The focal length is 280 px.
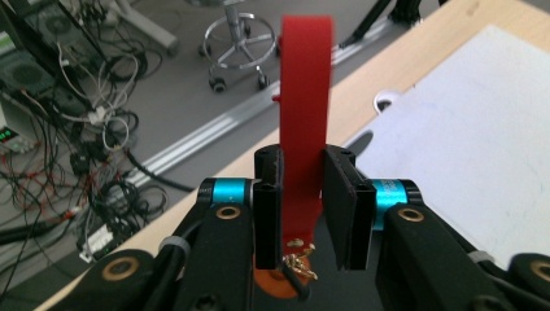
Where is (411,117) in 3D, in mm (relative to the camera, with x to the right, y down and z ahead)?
(190, -54, 391)

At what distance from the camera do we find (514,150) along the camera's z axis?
360 mm

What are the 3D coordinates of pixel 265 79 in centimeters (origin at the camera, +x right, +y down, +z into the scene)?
(-4.3, -32.6, 120.8)

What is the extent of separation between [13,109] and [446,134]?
4.939 ft

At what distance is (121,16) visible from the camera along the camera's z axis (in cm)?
143.7

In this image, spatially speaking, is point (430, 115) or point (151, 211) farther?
point (151, 211)

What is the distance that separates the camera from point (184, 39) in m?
1.392

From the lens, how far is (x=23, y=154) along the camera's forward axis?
1139mm

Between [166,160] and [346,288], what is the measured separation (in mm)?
957

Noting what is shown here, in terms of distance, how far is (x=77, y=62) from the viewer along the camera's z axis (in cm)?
123.4

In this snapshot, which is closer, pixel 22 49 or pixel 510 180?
pixel 510 180

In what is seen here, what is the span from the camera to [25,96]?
1.037 meters

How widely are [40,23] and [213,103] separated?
69.8cm

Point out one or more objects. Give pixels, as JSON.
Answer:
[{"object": "red strap", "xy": [305, 123]}]

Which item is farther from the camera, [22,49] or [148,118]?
[148,118]

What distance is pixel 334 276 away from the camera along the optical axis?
1.007 feet

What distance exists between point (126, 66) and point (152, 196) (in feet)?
2.204

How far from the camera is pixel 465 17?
495 millimetres
